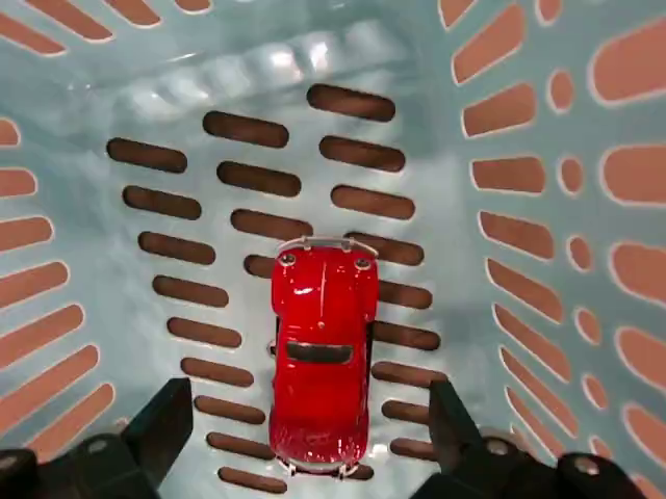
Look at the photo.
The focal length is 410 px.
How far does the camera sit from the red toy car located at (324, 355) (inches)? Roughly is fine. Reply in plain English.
The distance from the camera to the red toy car located at (324, 355) is 6 inches.

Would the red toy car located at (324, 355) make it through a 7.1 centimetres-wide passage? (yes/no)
Yes.

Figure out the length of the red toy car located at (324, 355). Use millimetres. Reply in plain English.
The physical length of the red toy car located at (324, 355) comes to roughly 97 millimetres.

